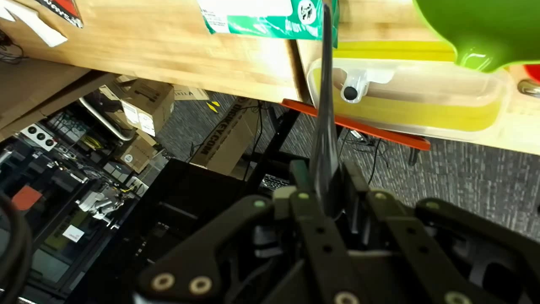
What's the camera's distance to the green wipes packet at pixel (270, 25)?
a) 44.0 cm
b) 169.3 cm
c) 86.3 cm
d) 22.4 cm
a) 44.0 cm
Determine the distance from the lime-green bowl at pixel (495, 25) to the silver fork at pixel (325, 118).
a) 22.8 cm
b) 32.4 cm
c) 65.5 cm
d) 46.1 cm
a) 22.8 cm
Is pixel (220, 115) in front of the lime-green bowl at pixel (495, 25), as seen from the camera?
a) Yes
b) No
b) No
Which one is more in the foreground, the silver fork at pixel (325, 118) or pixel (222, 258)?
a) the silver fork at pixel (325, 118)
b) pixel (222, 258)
b) pixel (222, 258)
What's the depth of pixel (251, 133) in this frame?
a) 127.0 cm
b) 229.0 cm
b) 229.0 cm
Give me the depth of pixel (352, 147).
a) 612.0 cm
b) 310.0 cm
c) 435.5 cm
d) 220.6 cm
d) 220.6 cm
